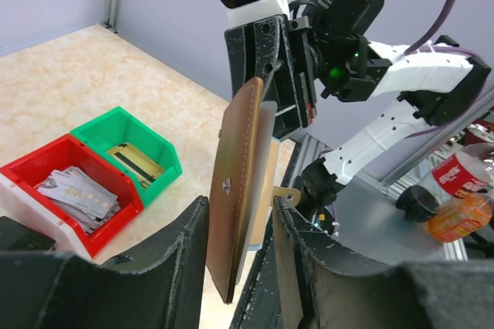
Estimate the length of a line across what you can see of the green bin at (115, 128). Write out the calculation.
True size ≈ 18.4 cm
Edge pixels: (99, 116), (168, 185)
Size in pixels = √((168 - 99)² + (185 - 116)²) = 98 px
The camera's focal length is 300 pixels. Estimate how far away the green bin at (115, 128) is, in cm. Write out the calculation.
Distance from the camera = focal length · true size / size in pixels = 300 · 18.4 / 98 = 56.3 cm
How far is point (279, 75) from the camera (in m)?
0.258
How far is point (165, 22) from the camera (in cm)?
89.4
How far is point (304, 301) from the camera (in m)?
0.084
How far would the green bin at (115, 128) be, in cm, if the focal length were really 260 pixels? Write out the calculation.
Distance from the camera = focal length · true size / size in pixels = 260 · 18.4 / 98 = 48.8 cm
